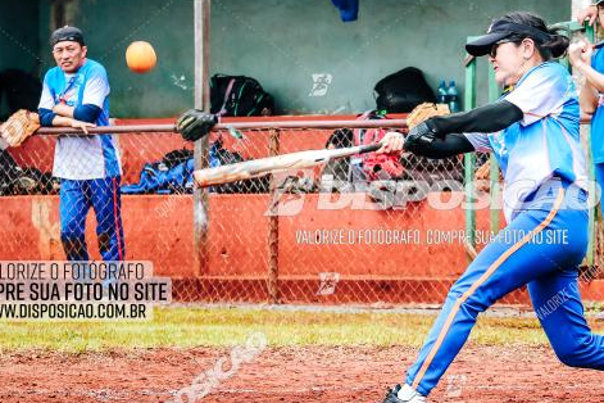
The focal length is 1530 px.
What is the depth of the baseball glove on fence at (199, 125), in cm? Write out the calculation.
Opposite edges: (175, 122), (218, 122)
Real size ≈ 27.4 cm
Size in the image = 218 − 175 = 43 px
Depth = focal length × real size ÷ size in the image = 1530 × 27.4 ÷ 43 = 974.9 cm
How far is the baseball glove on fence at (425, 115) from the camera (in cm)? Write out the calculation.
Opposite edges: (405, 123), (448, 105)
Real size ≈ 39.3 cm
Size in the image = √((448 − 405)² + (123 − 105)²) = 47 px
Depth = focal length × real size ÷ size in the image = 1530 × 39.3 ÷ 47 = 1279.3 cm
